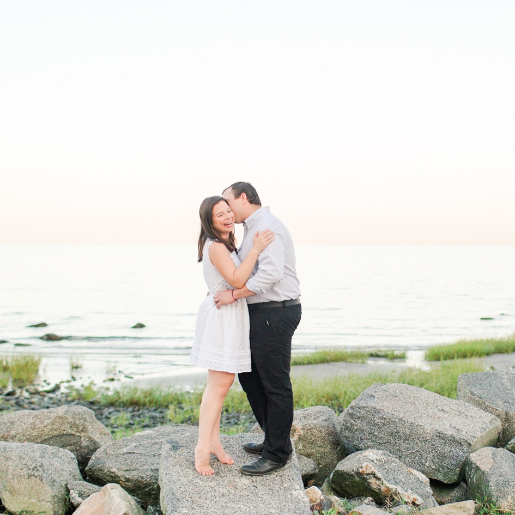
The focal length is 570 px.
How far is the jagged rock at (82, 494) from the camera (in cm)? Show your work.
Edges: (67, 486), (102, 486)
True span ≈ 33.7 cm
Span in pixels = 102 - 67 = 35 px
Distance = focal length * true span / span in pixels = 570 * 33.7 / 35 = 548.8 cm
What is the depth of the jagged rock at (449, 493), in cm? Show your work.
Edges: (430, 487), (467, 488)
True span ≈ 39.8 cm
Span in pixels = sqrt((467 - 430)^2 + (488 - 487)^2) = 37 px
Distance = focal length * true span / span in pixels = 570 * 39.8 / 37 = 613.1 cm
